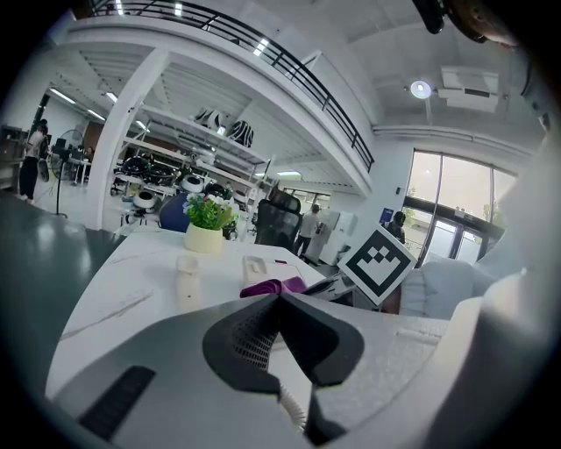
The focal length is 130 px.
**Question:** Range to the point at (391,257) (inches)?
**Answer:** 4.4 inches.

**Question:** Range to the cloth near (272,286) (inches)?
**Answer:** 7.5 inches.

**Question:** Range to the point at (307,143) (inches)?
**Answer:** 105.7 inches.

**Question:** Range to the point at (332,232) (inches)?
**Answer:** 154.5 inches.

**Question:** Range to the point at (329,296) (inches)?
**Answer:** 5.9 inches.

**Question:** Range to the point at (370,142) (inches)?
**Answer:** 133.0 inches.

